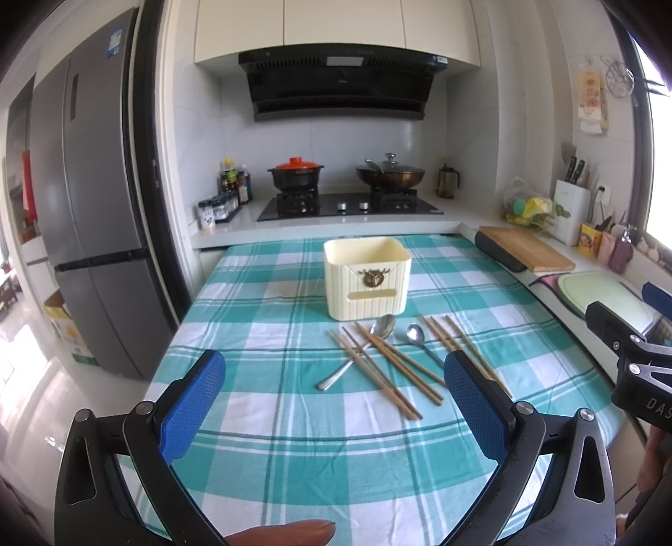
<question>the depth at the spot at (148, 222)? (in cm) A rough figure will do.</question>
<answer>Maybe 73 centimeters.</answer>
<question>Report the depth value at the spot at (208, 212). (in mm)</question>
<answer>About 874 millimeters from the camera.</answer>
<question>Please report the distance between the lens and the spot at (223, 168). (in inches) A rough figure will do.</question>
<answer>The camera is 46 inches from the spot at (223, 168).</answer>
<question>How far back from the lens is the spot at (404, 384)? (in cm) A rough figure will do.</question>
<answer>Approximately 37 centimeters.</answer>
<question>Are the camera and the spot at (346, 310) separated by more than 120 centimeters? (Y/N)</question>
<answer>N.</answer>
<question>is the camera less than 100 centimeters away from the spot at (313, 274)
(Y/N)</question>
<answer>Y.</answer>
